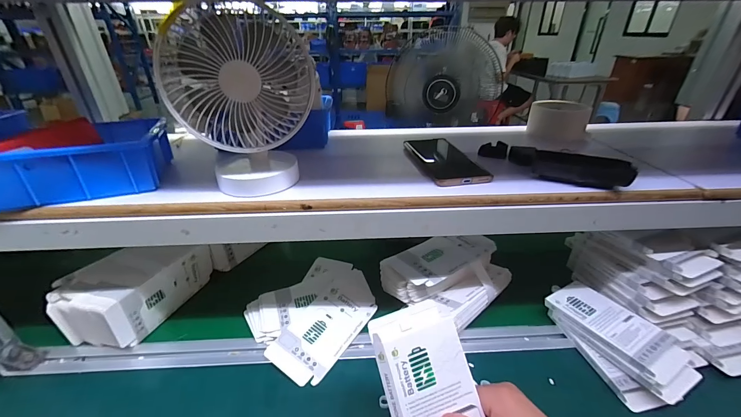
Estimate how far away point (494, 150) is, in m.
0.492
